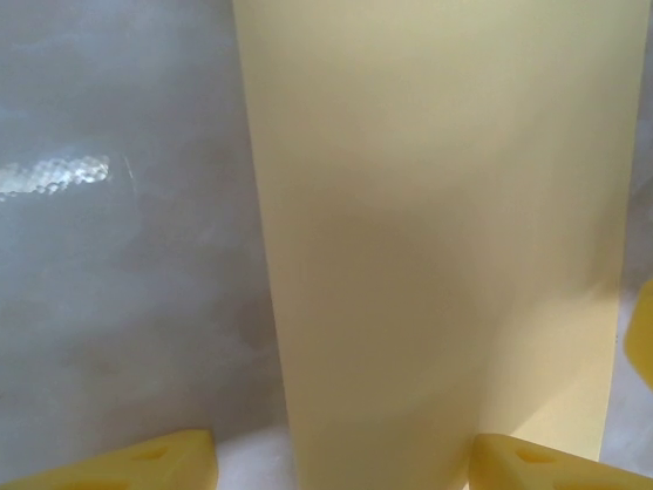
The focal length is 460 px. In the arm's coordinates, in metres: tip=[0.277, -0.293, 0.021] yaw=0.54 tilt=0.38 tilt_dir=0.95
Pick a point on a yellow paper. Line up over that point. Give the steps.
Yellow paper: at (443, 143)
Where the gripper would land: (332, 435)
Error right in the image ≈ 0.021 m
Error up in the image ≈ 0.060 m
Image right, in the arm's axes = (cos(yaw), sin(yaw)) = (cos(0.54), sin(0.54)) = (0.858, 0.514)
Image up, in the arm's axes = (-sin(yaw), cos(yaw)) = (-0.514, 0.858)
Move = error right × image right + error up × image up = 0.021 × (0.858, 0.514) + 0.060 × (-0.514, 0.858) = (-0.013, 0.062) m
New position = tip + move = (0.277, -0.293) + (-0.013, 0.062) = (0.264, -0.231) m
Distance to move = √((-0.013)² + 0.062²) = 0.063 m
Lined up before moving (within 0.02 m)? 0.063 ≥ 0.02, so no
